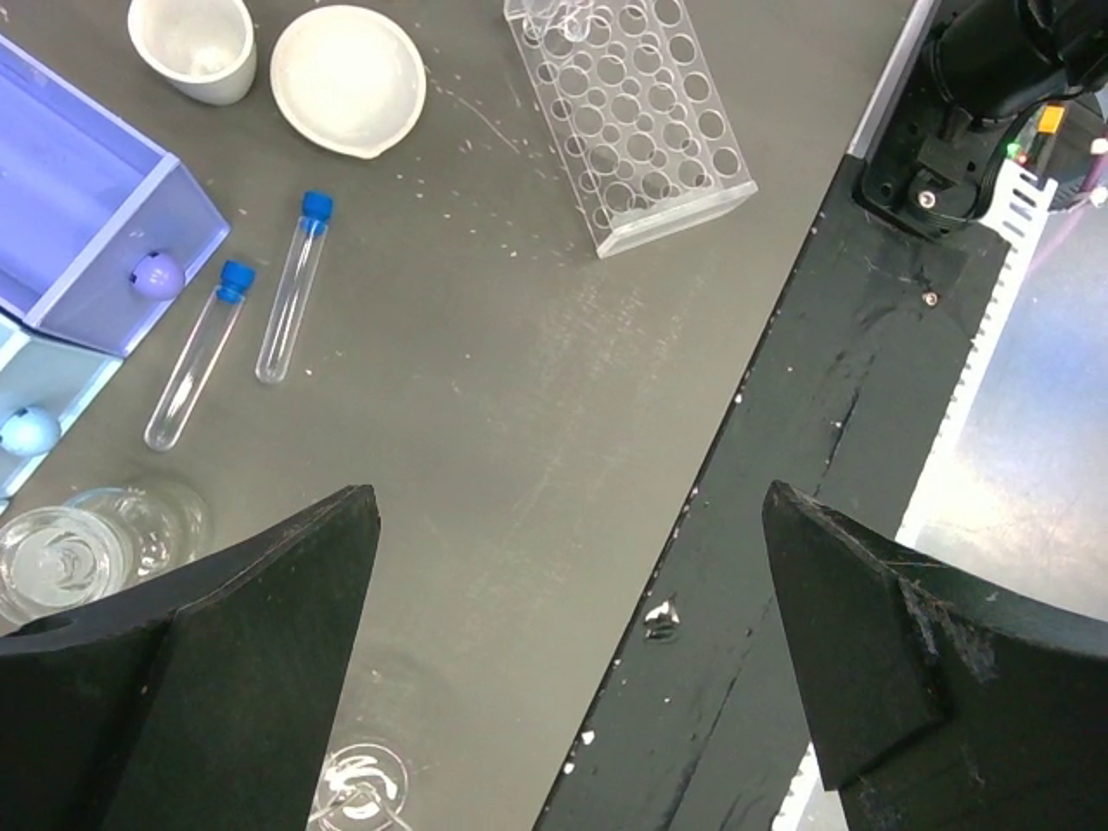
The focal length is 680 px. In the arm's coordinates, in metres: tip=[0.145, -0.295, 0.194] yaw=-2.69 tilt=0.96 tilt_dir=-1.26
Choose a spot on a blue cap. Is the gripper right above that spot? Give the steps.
Blue cap: at (236, 277)
Going straight down, the gripper lands at: (496, 485)
Gap right in the picture ~ -0.116 m
Gap up in the picture ~ 0.092 m
Picture right, in the arm's axes = (cos(yaw), sin(yaw)) = (cos(-2.69), sin(-2.69)) = (-0.900, -0.436)
Picture up, in the arm's axes = (-sin(yaw), cos(yaw)) = (0.436, -0.900)
Move = gap right * picture right + gap up * picture up = -0.116 * (-0.900, -0.436) + 0.092 * (0.436, -0.900) = (0.145, -0.032) m
Target = tip + move = (0.145, -0.295) + (0.145, -0.032) = (0.290, -0.327) m
Distance to move = sqrt(0.145**2 + (-0.032)**2) = 0.148 m
Lined up (within 0.02 m)? 0.148 >= 0.02, so no
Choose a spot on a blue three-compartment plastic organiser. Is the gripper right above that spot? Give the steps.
Blue three-compartment plastic organiser: at (109, 225)
Going straight down, the gripper lands at: (496, 485)
Gap right in the picture ~ -0.140 m
Gap up in the picture ~ 0.091 m
Picture right, in the arm's axes = (cos(yaw), sin(yaw)) = (cos(-2.69), sin(-2.69)) = (-0.900, -0.436)
Picture up, in the arm's axes = (-sin(yaw), cos(yaw)) = (0.436, -0.900)
Move = gap right * picture right + gap up * picture up = -0.140 * (-0.900, -0.436) + 0.091 * (0.436, -0.900) = (0.166, -0.021) m
Target = tip + move = (0.145, -0.295) + (0.166, -0.021) = (0.311, -0.316) m
Distance to move = sqrt(0.166**2 + (-0.021)**2) = 0.167 m
Lined up (within 0.02 m)? 0.167 >= 0.02, so no
